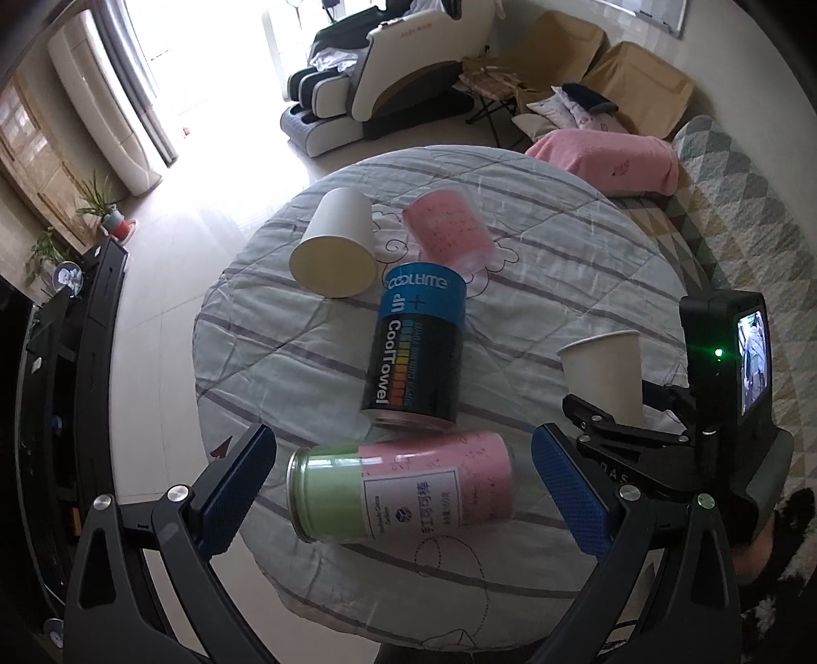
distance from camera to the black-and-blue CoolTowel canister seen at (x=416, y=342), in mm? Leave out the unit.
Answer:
195
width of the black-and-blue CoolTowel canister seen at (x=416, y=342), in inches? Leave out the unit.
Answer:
2.3
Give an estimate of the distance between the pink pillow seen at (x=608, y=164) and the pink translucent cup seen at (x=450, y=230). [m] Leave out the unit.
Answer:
0.799
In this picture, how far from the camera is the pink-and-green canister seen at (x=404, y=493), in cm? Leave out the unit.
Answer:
15.4
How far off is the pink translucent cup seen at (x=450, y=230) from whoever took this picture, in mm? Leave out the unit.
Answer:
247
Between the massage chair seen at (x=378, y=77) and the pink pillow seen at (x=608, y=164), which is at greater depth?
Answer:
massage chair
